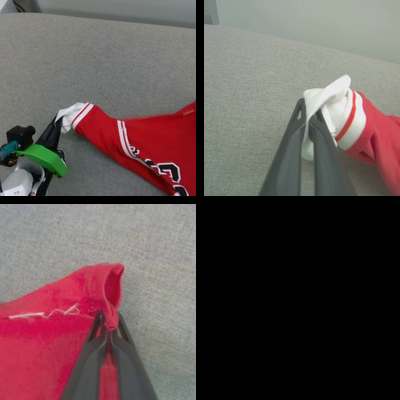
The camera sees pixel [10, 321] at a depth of 13.3 centimetres.
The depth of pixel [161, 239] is 11.9 centimetres.
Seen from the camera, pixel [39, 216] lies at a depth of 13.4 centimetres.
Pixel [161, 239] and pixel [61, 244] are 7.3 centimetres apart.
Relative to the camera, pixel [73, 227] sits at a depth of 12.9 centimetres.
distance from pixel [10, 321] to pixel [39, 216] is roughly 8.5 centimetres
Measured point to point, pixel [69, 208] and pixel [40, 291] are 6.8 centimetres apart.
